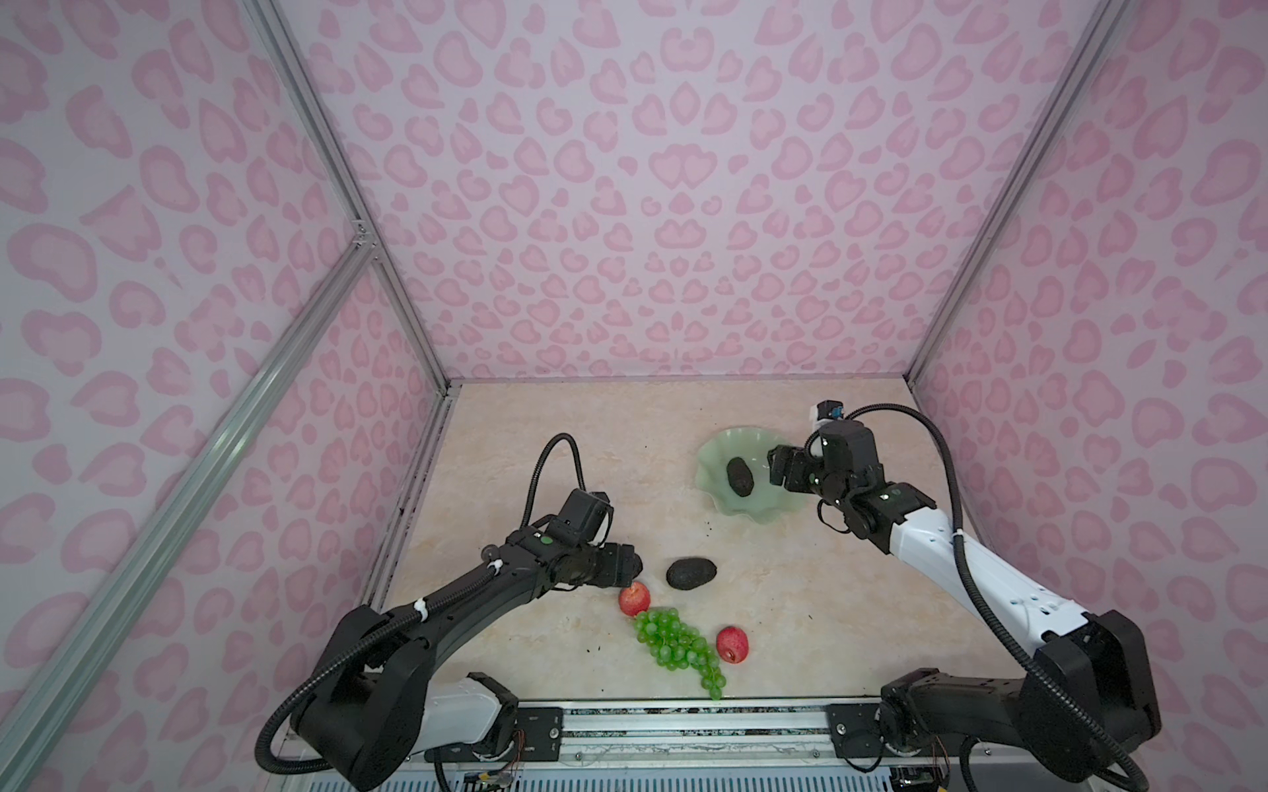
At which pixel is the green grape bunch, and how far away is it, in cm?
(675, 645), 79.4 cm
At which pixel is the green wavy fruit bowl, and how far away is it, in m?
(767, 501), 0.996 m
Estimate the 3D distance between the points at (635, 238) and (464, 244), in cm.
34.3
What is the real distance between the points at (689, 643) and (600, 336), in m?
0.696
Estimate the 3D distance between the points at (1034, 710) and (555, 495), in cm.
55.7
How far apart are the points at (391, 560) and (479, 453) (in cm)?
27.2
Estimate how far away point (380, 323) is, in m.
1.022
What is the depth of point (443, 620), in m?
0.474
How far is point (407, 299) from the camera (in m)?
1.070
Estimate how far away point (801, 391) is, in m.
1.220
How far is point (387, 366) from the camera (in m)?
1.055
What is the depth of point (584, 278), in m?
1.060
